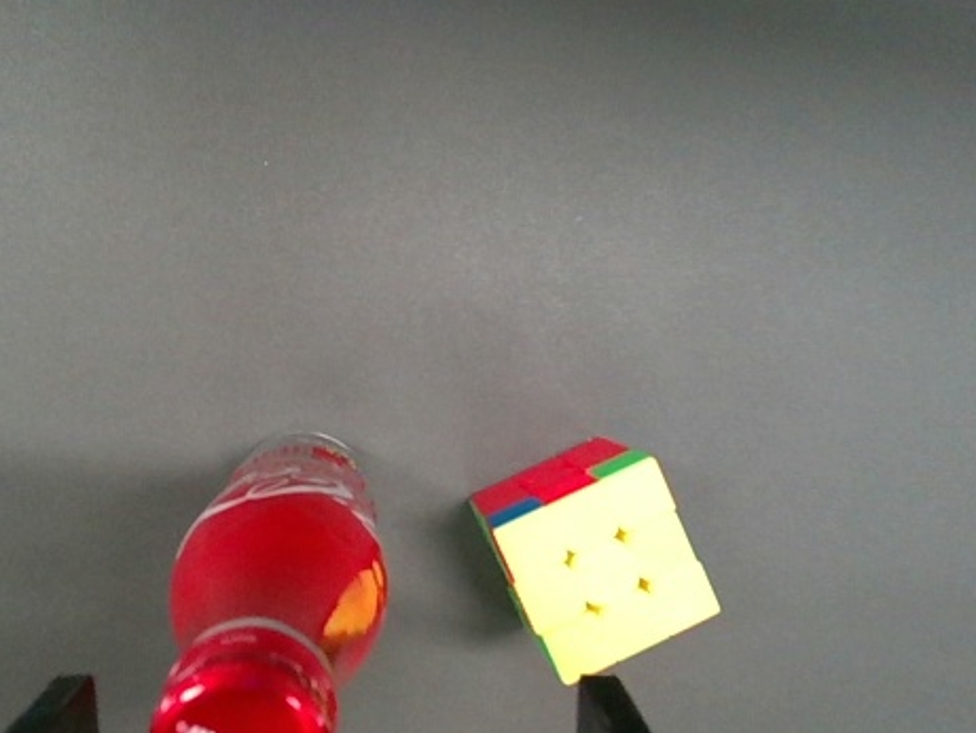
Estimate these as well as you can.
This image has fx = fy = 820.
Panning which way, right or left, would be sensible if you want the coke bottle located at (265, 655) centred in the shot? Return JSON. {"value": "left"}
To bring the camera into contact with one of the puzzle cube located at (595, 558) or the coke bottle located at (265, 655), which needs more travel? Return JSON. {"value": "the puzzle cube"}
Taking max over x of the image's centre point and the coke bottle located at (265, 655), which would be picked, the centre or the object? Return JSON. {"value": "the centre"}
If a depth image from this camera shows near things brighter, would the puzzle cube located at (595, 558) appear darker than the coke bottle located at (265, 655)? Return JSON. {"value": "yes"}
